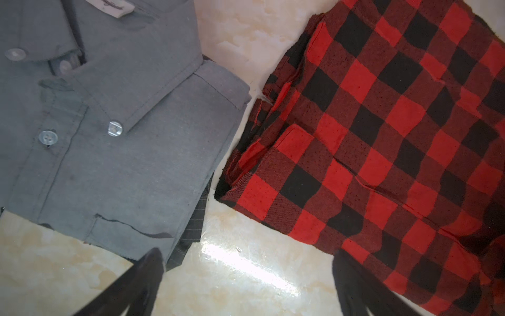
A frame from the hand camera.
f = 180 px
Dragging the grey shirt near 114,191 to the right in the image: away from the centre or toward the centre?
toward the centre

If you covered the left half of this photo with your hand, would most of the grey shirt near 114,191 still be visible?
no

